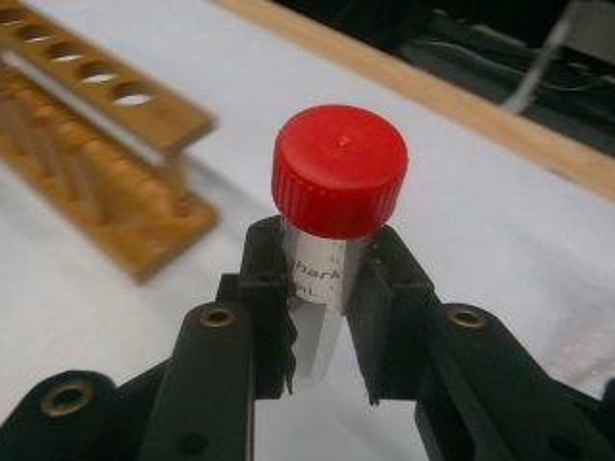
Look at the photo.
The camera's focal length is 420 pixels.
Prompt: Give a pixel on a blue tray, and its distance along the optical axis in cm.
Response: There isn't a blue tray in this view.

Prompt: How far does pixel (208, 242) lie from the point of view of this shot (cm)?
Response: Roughly 26.6cm.

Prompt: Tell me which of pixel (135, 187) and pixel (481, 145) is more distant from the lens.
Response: My answer is pixel (481, 145).

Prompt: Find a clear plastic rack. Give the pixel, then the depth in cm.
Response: There isn't a clear plastic rack in this view.

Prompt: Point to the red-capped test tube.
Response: (331, 260)

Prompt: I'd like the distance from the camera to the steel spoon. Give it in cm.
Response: This photo doesn't show any steel spoon.

